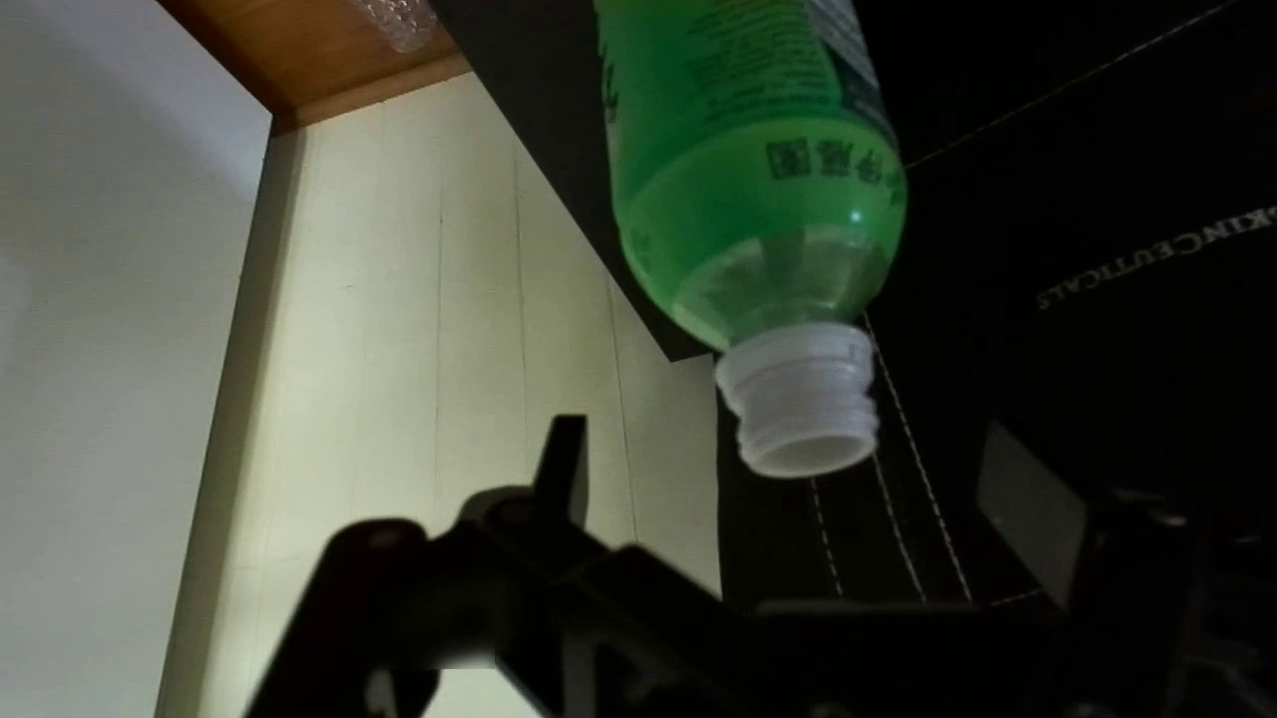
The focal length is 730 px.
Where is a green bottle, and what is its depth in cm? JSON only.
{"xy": [758, 171], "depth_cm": 13.7}
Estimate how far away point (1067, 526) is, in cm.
12.8
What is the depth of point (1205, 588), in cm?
9.3
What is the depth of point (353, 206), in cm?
76.0
